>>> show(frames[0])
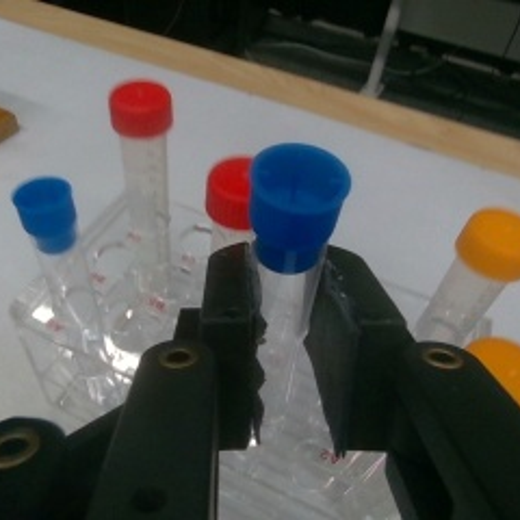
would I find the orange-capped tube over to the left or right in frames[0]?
Right.

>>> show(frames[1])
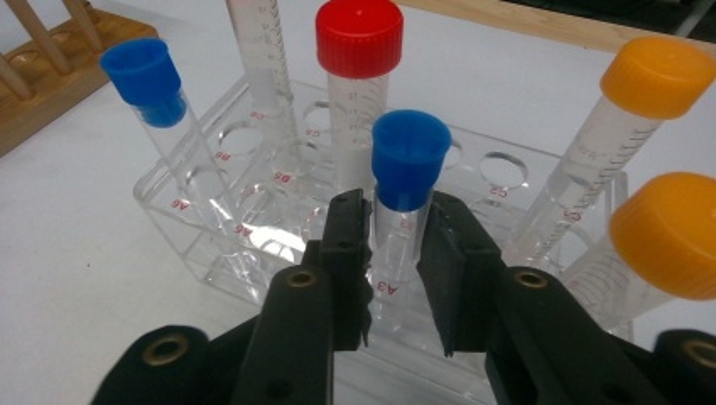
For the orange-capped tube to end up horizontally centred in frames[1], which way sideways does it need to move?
Left.

